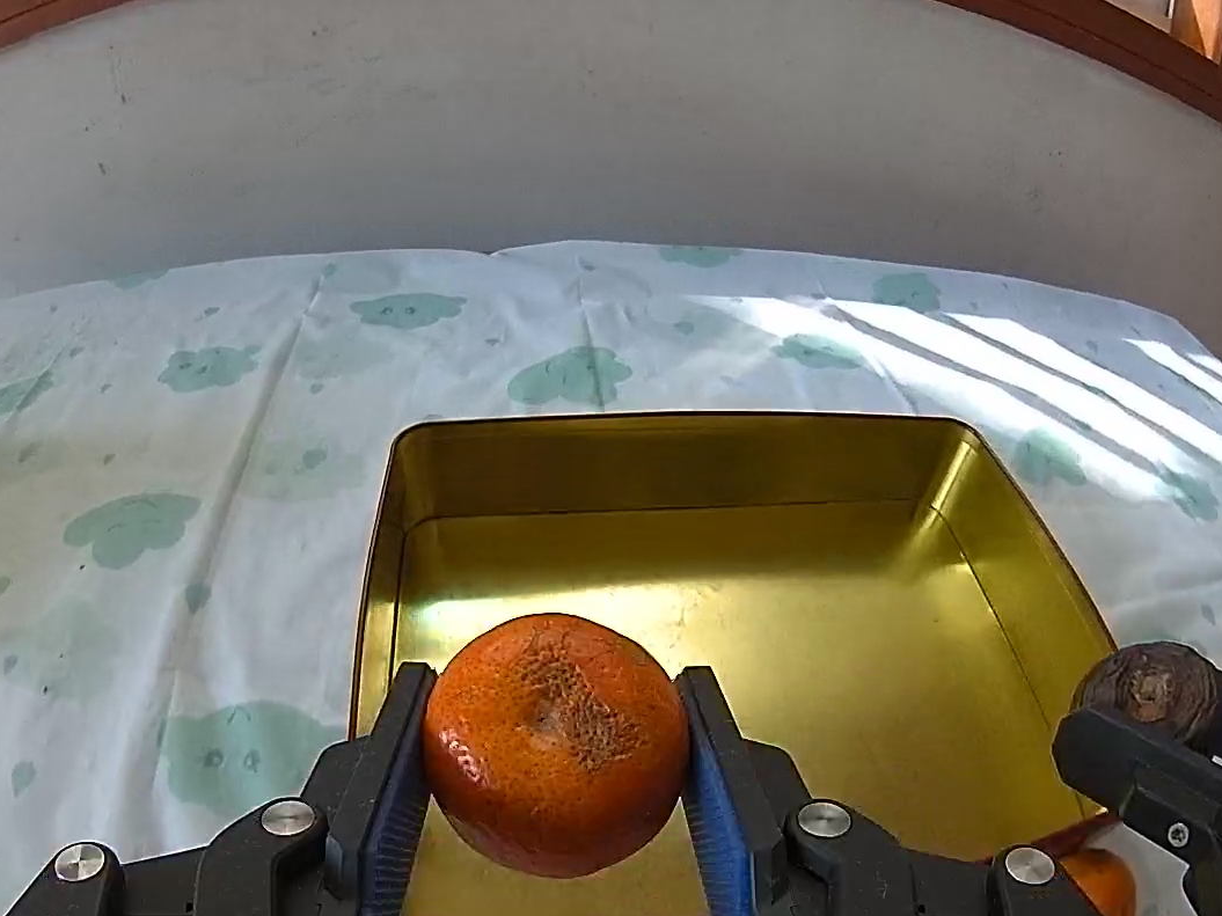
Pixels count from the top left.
Do you know how wide the orange tangerine is (metres)?
=> approximately 0.038 m
Any idea how far the orange tangerine at pixel (555, 742) is from the cloud-patterned tablecloth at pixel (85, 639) (metres)?
=> approximately 0.232 m
Which one is farther, camera-wise: the cloud-patterned tablecloth or the dark fruit?
=> the cloud-patterned tablecloth
Of the two, the orange tangerine and the gold tin box, which is closest to the camera?
=> the orange tangerine
